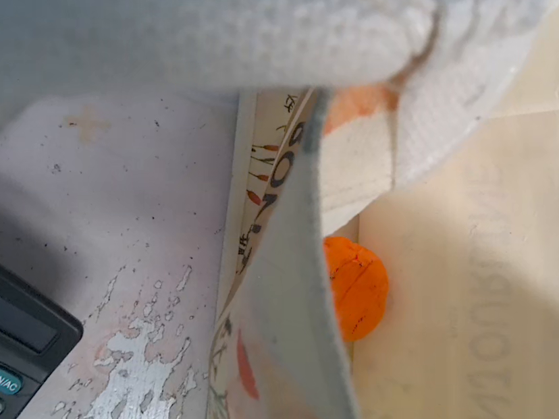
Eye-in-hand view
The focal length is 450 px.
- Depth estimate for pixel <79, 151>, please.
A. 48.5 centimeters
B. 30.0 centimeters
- B
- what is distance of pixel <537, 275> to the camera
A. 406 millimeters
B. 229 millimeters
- B
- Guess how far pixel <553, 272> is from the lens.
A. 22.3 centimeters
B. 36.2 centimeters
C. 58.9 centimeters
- A
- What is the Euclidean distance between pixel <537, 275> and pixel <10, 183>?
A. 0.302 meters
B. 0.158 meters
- A
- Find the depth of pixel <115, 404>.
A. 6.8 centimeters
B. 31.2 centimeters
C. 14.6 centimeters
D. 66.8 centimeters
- B
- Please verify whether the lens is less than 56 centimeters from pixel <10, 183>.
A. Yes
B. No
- A
